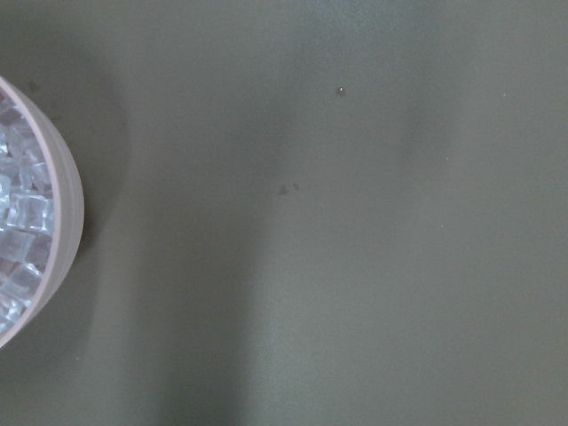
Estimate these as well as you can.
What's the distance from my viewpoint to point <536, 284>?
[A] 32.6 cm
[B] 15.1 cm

[A] 32.6 cm

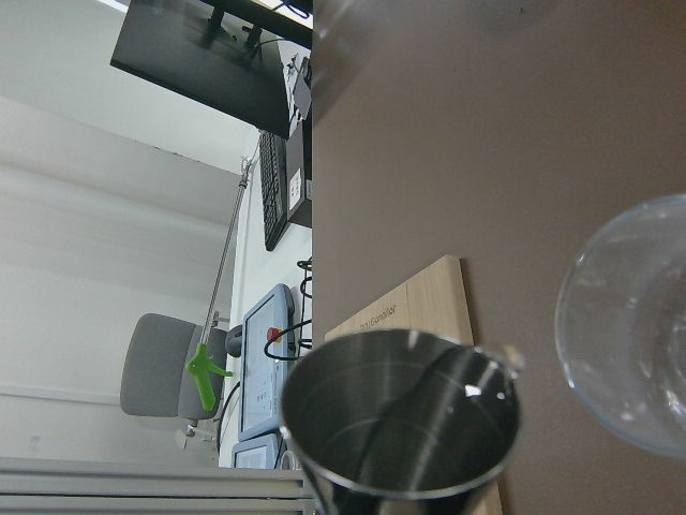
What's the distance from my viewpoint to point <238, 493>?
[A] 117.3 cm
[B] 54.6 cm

[B] 54.6 cm

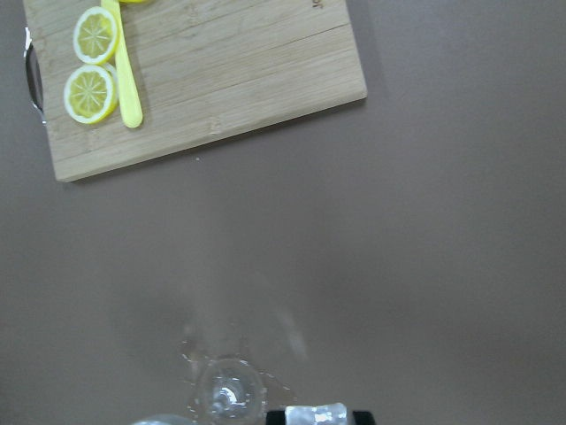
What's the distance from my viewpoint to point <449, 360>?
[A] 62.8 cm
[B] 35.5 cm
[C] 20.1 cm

[B] 35.5 cm

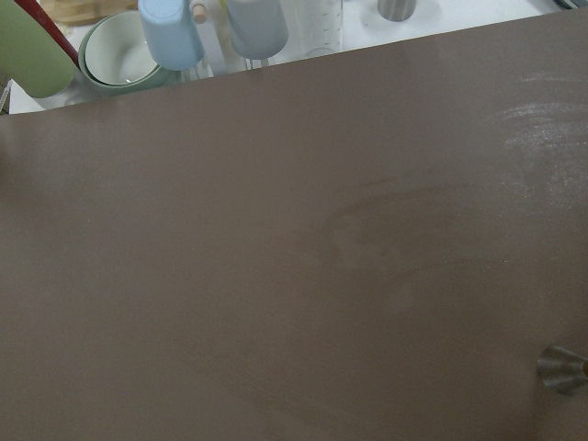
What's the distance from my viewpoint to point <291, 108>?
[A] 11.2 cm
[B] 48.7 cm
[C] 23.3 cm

[B] 48.7 cm

